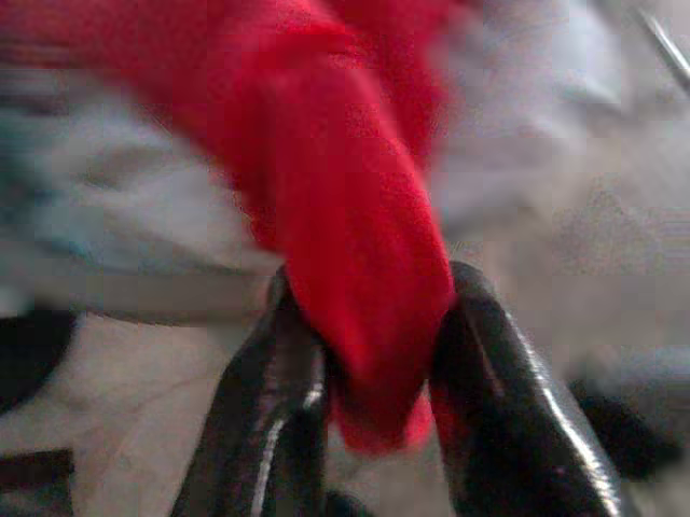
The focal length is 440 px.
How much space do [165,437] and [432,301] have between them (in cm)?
64.8

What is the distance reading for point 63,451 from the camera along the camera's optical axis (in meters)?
0.572

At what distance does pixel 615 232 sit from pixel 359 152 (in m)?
0.805

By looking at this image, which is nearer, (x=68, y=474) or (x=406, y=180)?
(x=406, y=180)

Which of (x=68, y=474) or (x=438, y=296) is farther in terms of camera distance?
(x=68, y=474)

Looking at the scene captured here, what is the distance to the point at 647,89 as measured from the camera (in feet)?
2.756

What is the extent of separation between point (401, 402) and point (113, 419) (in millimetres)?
675

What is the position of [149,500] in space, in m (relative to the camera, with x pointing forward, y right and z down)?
(0.581, -0.266, 0.322)

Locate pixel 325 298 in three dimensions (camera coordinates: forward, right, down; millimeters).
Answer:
(65, -3, 6)

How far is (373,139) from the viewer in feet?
0.210

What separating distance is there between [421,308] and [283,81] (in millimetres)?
41

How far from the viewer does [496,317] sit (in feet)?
0.213

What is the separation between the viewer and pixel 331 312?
0.065m

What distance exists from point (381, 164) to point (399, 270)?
0.016 m

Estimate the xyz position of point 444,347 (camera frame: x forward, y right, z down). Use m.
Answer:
(0.067, 0.015, 0.013)

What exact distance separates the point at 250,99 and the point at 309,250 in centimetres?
2.8

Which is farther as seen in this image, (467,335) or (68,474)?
(68,474)

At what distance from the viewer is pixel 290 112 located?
0.066m

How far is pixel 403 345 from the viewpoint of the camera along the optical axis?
67 millimetres

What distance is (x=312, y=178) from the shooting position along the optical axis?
64mm

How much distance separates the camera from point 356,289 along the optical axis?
0.064 metres
